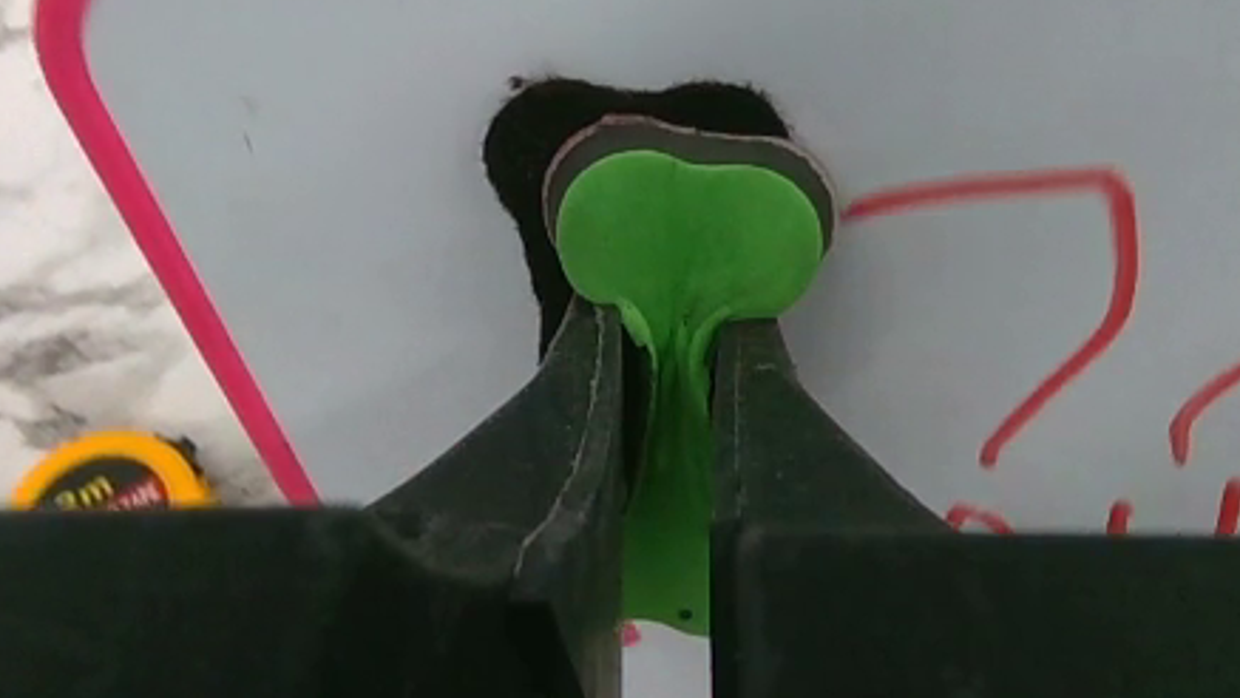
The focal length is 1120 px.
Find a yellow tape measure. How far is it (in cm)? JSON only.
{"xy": [103, 475], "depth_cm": 33.0}
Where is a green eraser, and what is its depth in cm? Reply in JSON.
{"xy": [685, 234], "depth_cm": 12.8}
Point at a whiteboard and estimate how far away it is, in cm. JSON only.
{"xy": [1153, 29], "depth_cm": 13.9}
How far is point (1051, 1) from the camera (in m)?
0.136
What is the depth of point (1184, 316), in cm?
16.6
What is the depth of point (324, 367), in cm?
16.7
